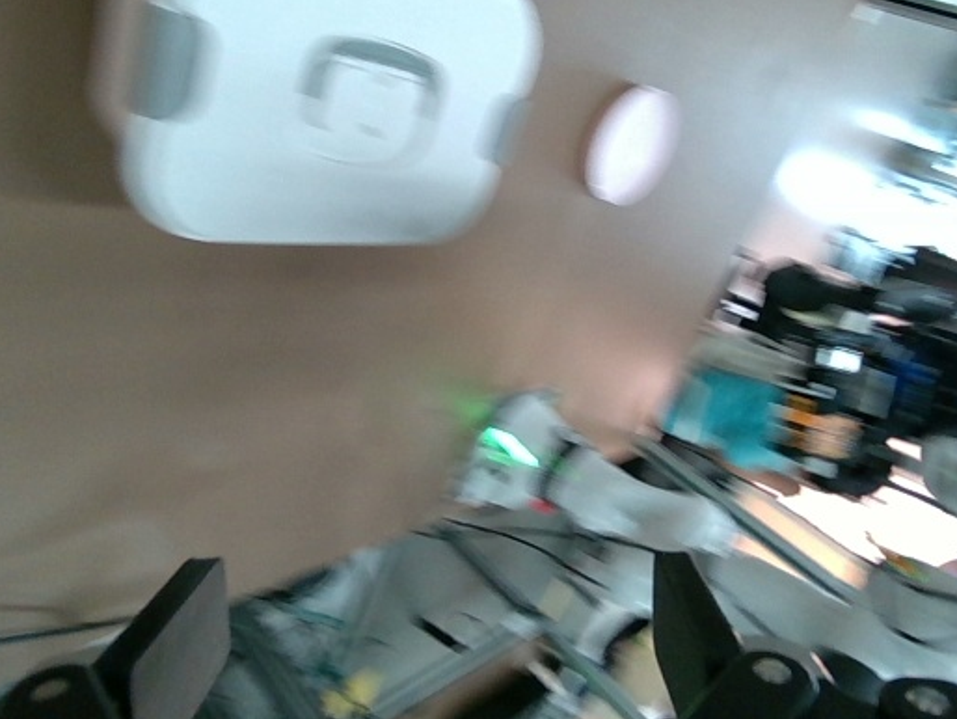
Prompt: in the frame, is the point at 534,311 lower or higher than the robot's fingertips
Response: Higher

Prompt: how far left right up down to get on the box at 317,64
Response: Left by 11.0 cm, up by 19.2 cm

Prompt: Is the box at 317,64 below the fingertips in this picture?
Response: No

